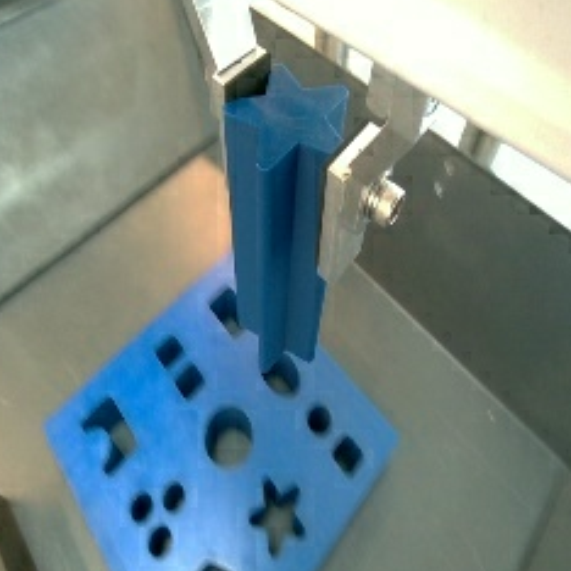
**In this picture, how far from the camera is point x=28, y=150? Use centimeters. No need to be exact.**
44 centimeters

**Which is closer to the camera if you compare point x=294, y=269 and point x=23, y=511?**
Point x=294, y=269

**Work out how far the wide blue block seen at x=208, y=459 is from the camera's viewpoint. Use centimeters. No need to be exact.**
33 centimeters

